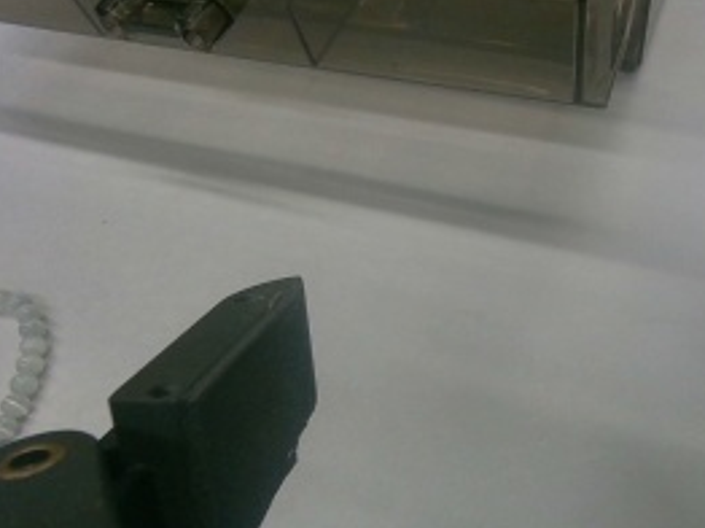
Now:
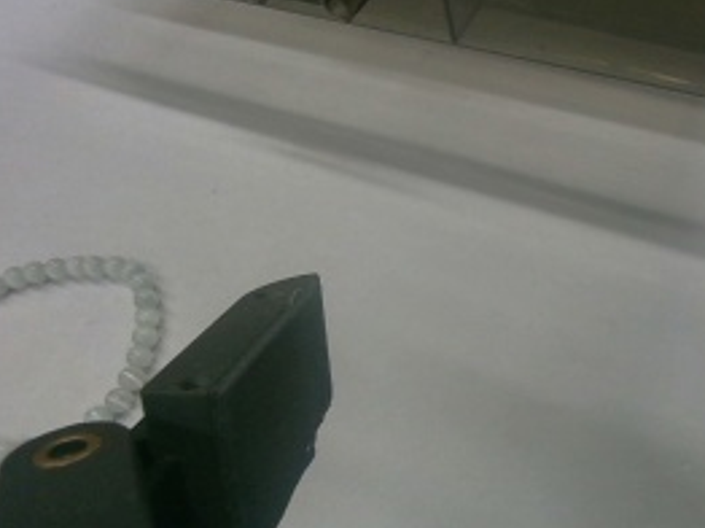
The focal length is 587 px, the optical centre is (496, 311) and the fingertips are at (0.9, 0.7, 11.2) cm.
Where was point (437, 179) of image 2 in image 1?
[320, 195]
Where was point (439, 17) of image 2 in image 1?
[295, 43]
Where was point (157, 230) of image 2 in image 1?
[46, 262]
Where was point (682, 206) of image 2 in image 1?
[550, 204]
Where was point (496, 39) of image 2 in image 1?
[354, 59]
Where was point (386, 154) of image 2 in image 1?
[272, 176]
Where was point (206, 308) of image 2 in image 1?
[94, 333]
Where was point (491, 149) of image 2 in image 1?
[372, 164]
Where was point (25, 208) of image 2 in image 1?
out of view
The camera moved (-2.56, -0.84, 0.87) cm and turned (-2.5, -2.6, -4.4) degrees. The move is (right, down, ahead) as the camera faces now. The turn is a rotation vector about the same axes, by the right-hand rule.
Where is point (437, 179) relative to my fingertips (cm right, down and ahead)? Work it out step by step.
In image 1: (320, 195)
Lens distortion: small
Corrected for the turn = (320, 195) rotated by (2.5, 2.6, 4.4) degrees = (357, 158)
Shift in x = 357 − 437 = -80 px
Pixels from centre = 357 − 496 = -139 px
Depth = (focal length × move right − pixels from centre × move ahead) ÷ shift = (587 × (-2.56) − (-139) × 0.87) ÷ (-80) = (-1502.72 − (-120.93)) ÷ (-80) = -1381.79 ÷ (-80) = 17.3 cm
Right of the camera = (x − centre x) × depth ÷ focal length = (437 − 496) × 17.3 ÷ 587 = -1.7 cm
Down from the camera = (y − centre y) × depth ÷ focal length = (179 − 311) × 17.3 ÷ 587 = -3.9 cm
Offset = (right, down, depth) − fingertips = (-1.7, -3.9, 17.3) − (0.9, 0.7, 11.2) = (-2.6, -4.6, 6.1) cm
Between the fingers? no
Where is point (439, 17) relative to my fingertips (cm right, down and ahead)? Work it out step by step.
In image 1: (295, 43)
Lens distortion: small
Corrected for the turn = (295, 43) rotated by (2.5, 2.6, 4.4) degrees = (342, 1)
Shift in x = 342 − 439 = -97 px
Pixels from centre = 342 − 496 = -154 px
Depth = (focal length × move right − pixels from centre × move ahead) ÷ shift = (587 × (-2.56) − (-154) × 0.87) ÷ (-97) = (-1502.72 − (-133.98)) ÷ (-97) = -1368.74 ÷ (-97) = 14.1 cm
Right of the camera = (x − centre x) × depth ÷ focal length = (439 − 496) × 14.1 ÷ 587 = -1.4 cm
Down from the camera = (y − centre y) × depth ÷ focal length = (17 − 311) × 14.1 ÷ 587 = -7.1 cm
Offset = (right, down, depth) − fingertips = (-1.4, -7.1, 14.1) − (0.9, 0.7, 11.2) = (-2.3, -7.8, 2.9) cm
Between the fingers? no
